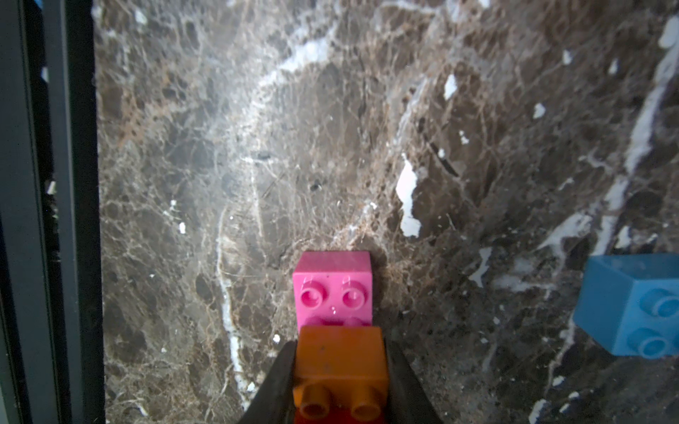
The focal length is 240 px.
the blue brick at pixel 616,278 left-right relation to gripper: right
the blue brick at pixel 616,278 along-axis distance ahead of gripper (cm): 1
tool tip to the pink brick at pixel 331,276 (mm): 30
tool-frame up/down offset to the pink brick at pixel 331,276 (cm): 3 up
